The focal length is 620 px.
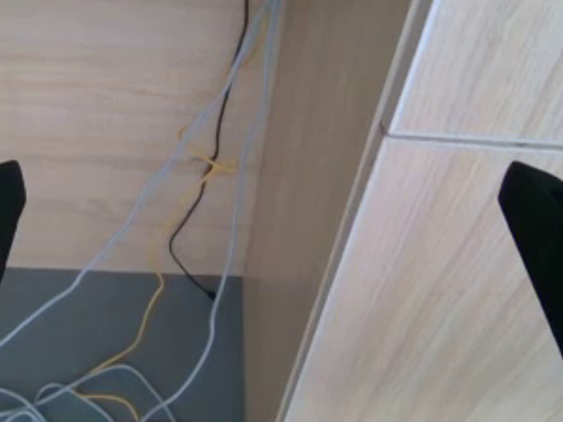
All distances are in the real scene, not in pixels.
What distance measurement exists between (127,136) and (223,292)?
426 mm

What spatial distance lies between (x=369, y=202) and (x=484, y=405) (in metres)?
0.370

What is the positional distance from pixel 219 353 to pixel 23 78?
647 millimetres

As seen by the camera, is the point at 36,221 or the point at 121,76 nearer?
the point at 121,76

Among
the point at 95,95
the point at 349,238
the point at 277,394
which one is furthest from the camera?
the point at 95,95

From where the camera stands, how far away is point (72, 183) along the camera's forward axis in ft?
3.815

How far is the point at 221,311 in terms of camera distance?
1314mm

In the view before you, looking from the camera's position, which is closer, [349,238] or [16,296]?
[349,238]

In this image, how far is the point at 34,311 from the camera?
126.6cm

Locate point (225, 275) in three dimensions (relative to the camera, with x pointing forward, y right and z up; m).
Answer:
(1.353, -0.124, -0.145)

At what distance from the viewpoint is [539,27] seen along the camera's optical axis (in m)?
0.340

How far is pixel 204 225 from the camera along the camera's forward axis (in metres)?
1.254

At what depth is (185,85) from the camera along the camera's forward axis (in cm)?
101.2

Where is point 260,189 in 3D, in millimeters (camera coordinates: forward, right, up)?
(1098, -37, 35)

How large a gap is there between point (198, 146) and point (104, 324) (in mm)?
442

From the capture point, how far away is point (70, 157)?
111.5 cm

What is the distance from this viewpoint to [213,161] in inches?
44.46

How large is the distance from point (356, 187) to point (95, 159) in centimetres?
76.1

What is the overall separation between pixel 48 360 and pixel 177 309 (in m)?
0.279

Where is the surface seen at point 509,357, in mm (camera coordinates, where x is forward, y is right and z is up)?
(618, 215, -140)

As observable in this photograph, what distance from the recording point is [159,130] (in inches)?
42.49

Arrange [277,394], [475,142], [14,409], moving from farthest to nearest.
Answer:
[14,409] → [277,394] → [475,142]

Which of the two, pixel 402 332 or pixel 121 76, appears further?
pixel 121 76
